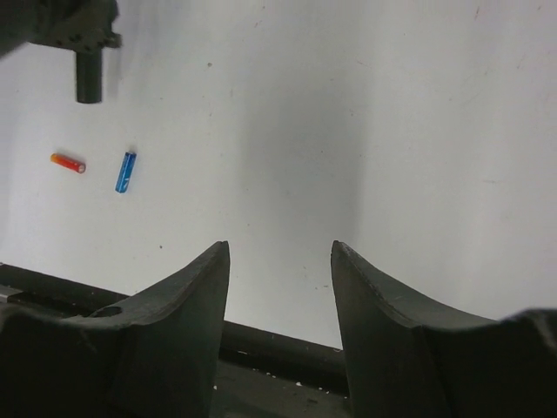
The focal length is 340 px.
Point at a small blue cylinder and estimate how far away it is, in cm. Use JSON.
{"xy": [128, 161], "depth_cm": 35.0}
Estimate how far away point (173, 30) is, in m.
0.329
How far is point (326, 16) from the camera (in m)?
0.286
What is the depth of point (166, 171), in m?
0.345
